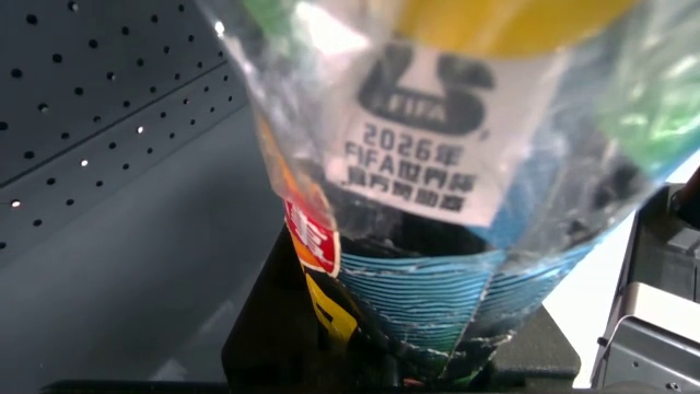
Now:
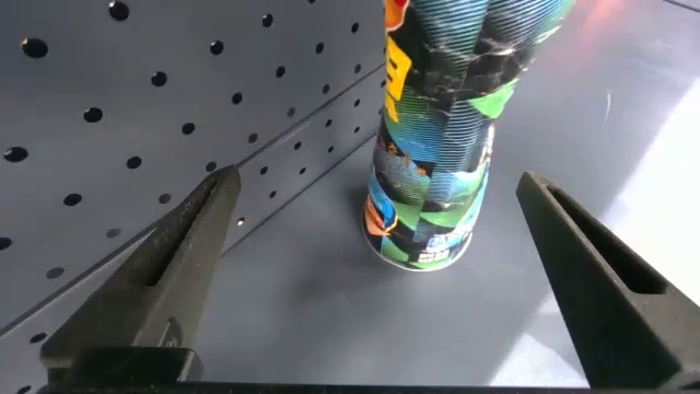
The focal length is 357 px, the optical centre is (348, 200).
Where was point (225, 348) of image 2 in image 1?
[141, 222]
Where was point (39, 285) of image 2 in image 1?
[18, 161]
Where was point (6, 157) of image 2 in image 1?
[10, 73]
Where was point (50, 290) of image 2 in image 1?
[24, 167]
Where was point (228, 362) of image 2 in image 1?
[143, 228]
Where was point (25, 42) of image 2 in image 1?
[27, 15]
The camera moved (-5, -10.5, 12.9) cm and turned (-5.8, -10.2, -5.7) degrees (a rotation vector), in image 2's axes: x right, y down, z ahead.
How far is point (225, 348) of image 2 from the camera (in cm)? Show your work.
In image 1: (141, 222)
Lens distortion: small
With the camera's turn undone = (141, 222) rotated by (5.8, 10.2, 5.7) degrees = (219, 169)
Shift in y = 169 - 348 = -179 px
Pixels from centre = 169 - 200 = -31 px
Depth = (focal length · move down - pixels from centre · move ahead) / shift = (357 · (-10.5) - (-31) · 12.9) / (-179) = (-3748.5 - (-399.9)) / (-179) = -3348.6 / (-179) = 18.7 cm
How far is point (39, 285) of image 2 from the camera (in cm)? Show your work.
In image 1: (18, 161)
Lens distortion: small
With the camera's turn undone = (18, 161) rotated by (5.8, 10.2, 5.7) degrees = (122, 105)
Shift in y = 105 - 285 = -180 px
Pixels from centre = 105 - 200 = -95 px
Depth = (focal length · move down - pixels from centre · move ahead) / shift = (357 · (-10.5) - (-95) · 12.9) / (-180) = (-3748.5 - (-1225.5)) / (-180) = -2523 / (-180) = 14.0 cm
